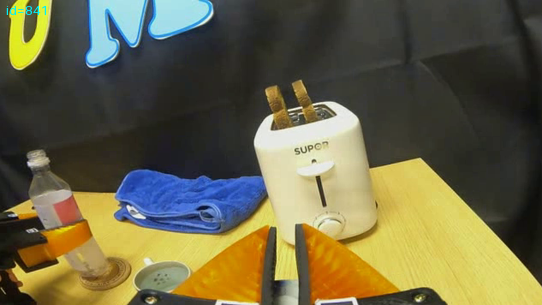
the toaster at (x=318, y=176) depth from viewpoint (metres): 0.277
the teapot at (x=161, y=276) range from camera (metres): 0.215
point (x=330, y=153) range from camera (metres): 0.268
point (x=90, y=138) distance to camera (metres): 0.584
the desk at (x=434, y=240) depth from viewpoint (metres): 0.257
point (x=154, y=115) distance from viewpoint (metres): 0.540
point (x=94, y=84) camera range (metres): 0.530
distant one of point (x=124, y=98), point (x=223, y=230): point (x=124, y=98)
